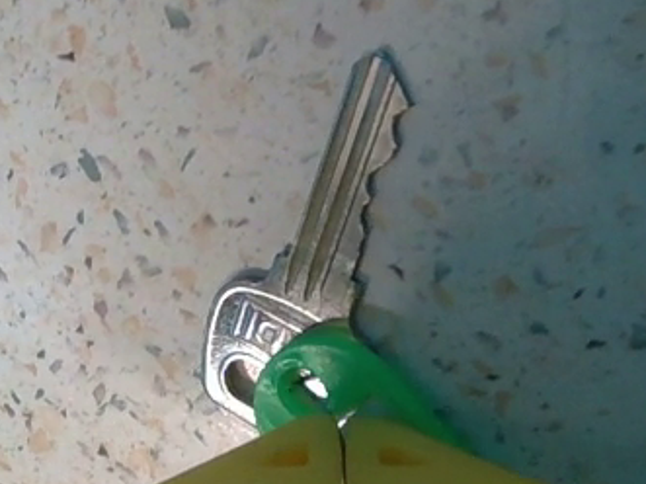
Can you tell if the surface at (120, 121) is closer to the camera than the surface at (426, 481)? no
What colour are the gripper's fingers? The gripper's fingers are yellow.
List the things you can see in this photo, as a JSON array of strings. ["metal key", "green plastic tag", "yellow gripper fingers", "speckled surface"]
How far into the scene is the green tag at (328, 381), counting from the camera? Looking through the camera, the green tag at (328, 381) is about 98 millimetres away.
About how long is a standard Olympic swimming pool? A standard Olympic swimming pool is 50 metres long.
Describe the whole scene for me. A silver metal key with a green plastic piece attached lies over a pale, speckled surface. Yellow gripper fingers reach in from the bottom edge, close to the green piece. The right side of the picture is in a bluish shadow.
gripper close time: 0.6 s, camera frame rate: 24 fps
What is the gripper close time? 0.6 s
